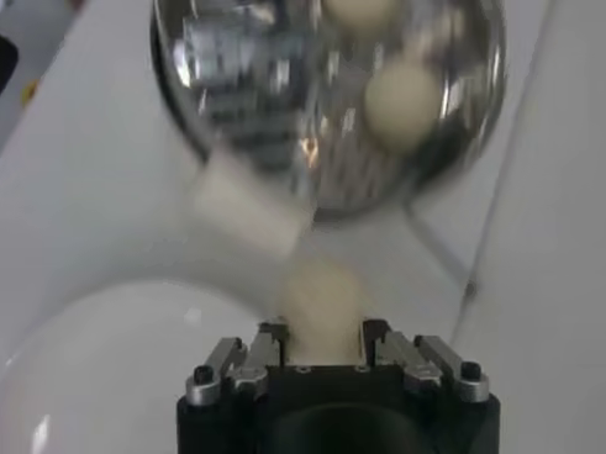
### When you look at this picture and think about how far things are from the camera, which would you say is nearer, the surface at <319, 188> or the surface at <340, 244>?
the surface at <319, 188>

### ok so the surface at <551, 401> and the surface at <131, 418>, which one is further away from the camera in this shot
the surface at <551, 401>

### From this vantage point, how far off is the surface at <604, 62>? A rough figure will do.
60 centimetres

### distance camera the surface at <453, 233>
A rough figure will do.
57 centimetres

